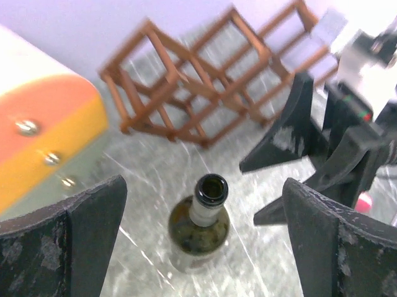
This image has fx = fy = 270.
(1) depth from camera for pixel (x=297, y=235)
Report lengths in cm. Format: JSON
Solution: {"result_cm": 11.8}
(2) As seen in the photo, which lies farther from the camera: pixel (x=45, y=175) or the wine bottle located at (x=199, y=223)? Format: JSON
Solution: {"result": "pixel (x=45, y=175)"}
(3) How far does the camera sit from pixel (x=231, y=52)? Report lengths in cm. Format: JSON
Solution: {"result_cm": 75.9}
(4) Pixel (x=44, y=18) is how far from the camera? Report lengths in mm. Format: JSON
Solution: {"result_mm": 493}
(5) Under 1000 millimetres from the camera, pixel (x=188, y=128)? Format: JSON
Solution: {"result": true}
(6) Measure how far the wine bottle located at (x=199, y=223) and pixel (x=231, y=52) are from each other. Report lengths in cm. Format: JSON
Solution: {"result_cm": 60.3}
